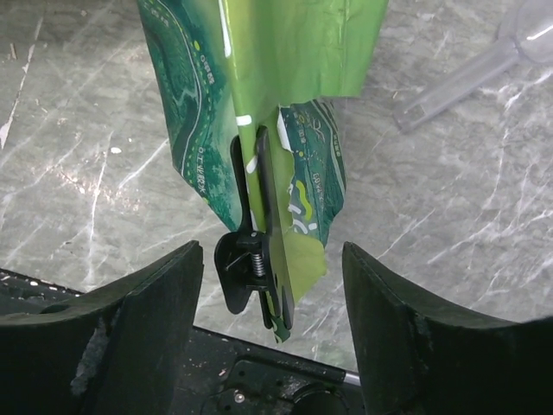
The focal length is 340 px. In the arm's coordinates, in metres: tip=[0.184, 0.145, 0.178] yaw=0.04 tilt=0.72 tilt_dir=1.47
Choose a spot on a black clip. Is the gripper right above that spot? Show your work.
Black clip: at (248, 252)
Where the gripper would land: (270, 247)
Error right in the picture ≈ -0.010 m
Error up in the picture ≈ 0.002 m
Picture right, in the arm's axes = (cos(yaw), sin(yaw)) = (cos(0.04), sin(0.04)) = (0.999, 0.040)
Picture up, in the arm's axes = (-sin(yaw), cos(yaw)) = (-0.040, 0.999)
Move = error right × picture right + error up × picture up = -0.010 × (0.999, 0.040) + 0.002 × (-0.040, 0.999) = (-0.010, 0.002) m
Target = tip + move = (0.184, 0.145) + (-0.010, 0.002) = (0.174, 0.147) m
Distance to move = √((-0.010)² + 0.002²) = 0.010 m
Lined up (within 0.02 m)? 0.010 < 0.02, so yes
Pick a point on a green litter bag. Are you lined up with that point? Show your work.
Green litter bag: at (240, 65)
Where the gripper would land: (270, 247)
Error right in the picture ≈ -0.012 m
Error up in the picture ≈ 0.071 m
Picture right, in the arm's axes = (cos(yaw), sin(yaw)) = (cos(0.04), sin(0.04)) = (0.999, 0.040)
Picture up, in the arm's axes = (-sin(yaw), cos(yaw)) = (-0.040, 0.999)
Move = error right × picture right + error up × picture up = -0.012 × (0.999, 0.040) + 0.071 × (-0.040, 0.999) = (-0.015, 0.070) m
Target = tip + move = (0.184, 0.145) + (-0.015, 0.070) = (0.169, 0.215) m
Distance to move = √((-0.015)² + 0.070²) = 0.072 m
Lined up (within 0.02 m)? 0.072 ≥ 0.02, so no
